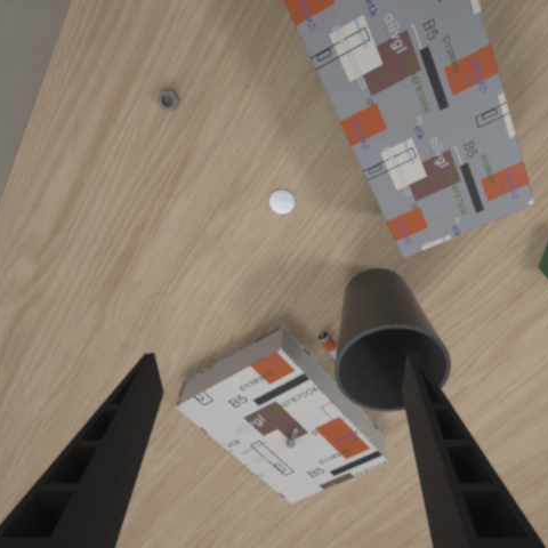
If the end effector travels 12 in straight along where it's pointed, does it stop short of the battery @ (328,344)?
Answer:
nope
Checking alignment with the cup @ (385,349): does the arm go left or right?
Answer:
right
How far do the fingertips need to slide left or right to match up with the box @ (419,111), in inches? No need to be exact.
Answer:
right: 3 in
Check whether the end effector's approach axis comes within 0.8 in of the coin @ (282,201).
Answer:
nope
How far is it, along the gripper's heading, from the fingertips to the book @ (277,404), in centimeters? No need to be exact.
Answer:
approximately 18 cm
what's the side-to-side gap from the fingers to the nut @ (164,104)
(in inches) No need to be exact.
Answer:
left: 4 in
